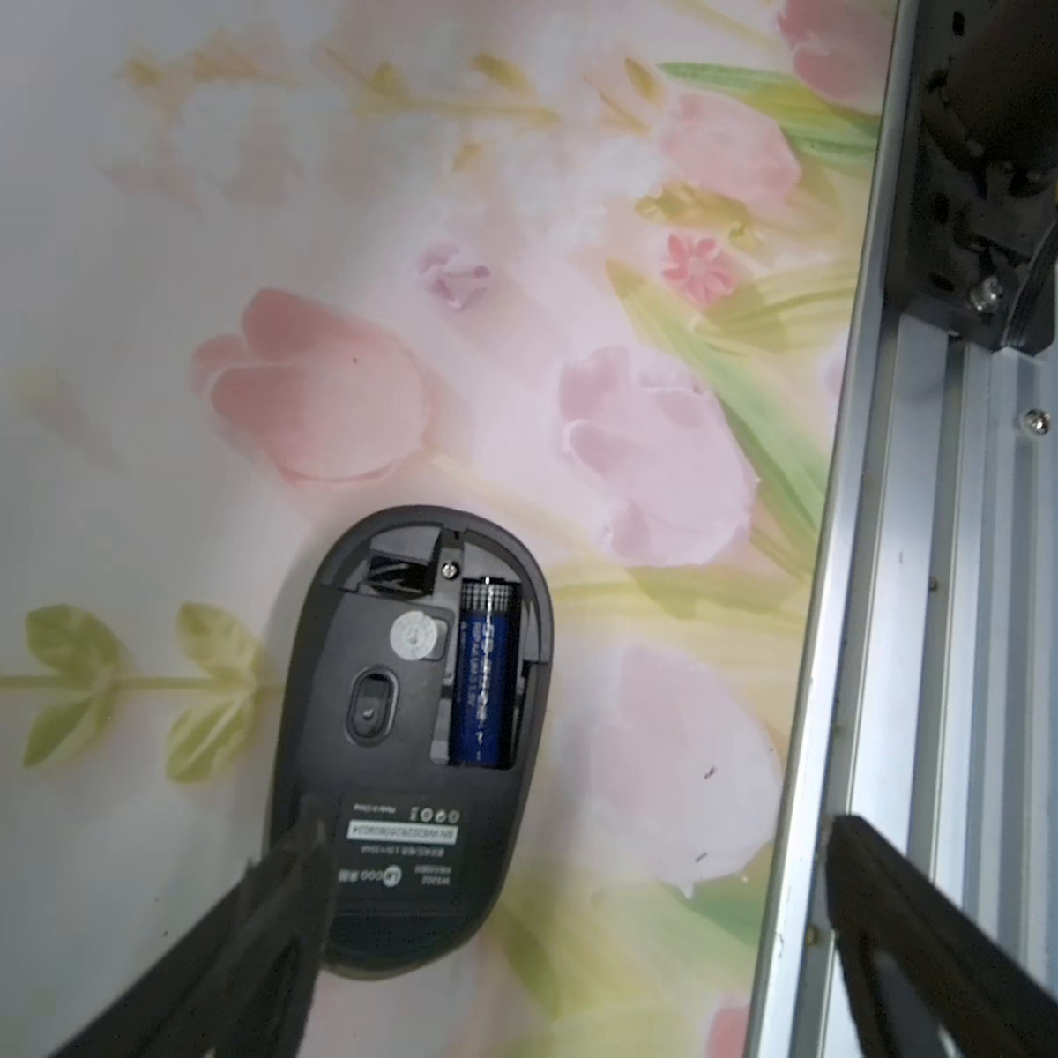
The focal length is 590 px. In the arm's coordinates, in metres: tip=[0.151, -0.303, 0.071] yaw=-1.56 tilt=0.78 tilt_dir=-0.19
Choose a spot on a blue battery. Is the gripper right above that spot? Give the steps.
Blue battery: at (482, 677)
Where the gripper would land: (530, 793)
Offset right in the image ≈ -0.015 m
Offset up in the image ≈ 0.027 m
Image right, in the arm's axes = (cos(yaw), sin(yaw)) = (cos(-1.56), sin(-1.56)) = (0.011, -1.000)
Image up, in the arm's axes = (-sin(yaw), cos(yaw)) = (1.000, 0.011)
Move = offset right × image right + offset up × image up = -0.015 × (0.011, -1.000) + 0.027 × (1.000, 0.011) = (0.027, 0.015) m
New position = tip + move = (0.151, -0.303) + (0.027, 0.015) = (0.178, -0.288) m
Distance to move = √(0.027² + 0.015²) = 0.031 m
Lined up (within 0.02 m)? 0.031 ≥ 0.02, so no
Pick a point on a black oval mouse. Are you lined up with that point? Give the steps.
Black oval mouse: at (405, 733)
Where the gripper would land: (530, 793)
Offset right in the image ≈ -0.031 m
Offset up in the image ≈ 0.016 m
Image right, in the arm's axes = (cos(yaw), sin(yaw)) = (cos(-1.56), sin(-1.56)) = (0.011, -1.000)
Image up, in the arm's axes = (-sin(yaw), cos(yaw)) = (1.000, 0.011)
Move = offset right × image right + offset up × image up = -0.031 × (0.011, -1.000) + 0.016 × (1.000, 0.011) = (0.016, 0.031) m
New position = tip + move = (0.151, -0.303) + (0.016, 0.031) = (0.167, -0.272) m
Distance to move = √(0.016² + 0.031²) = 0.035 m
Lined up (within 0.02 m)? 0.035 ≥ 0.02, so no
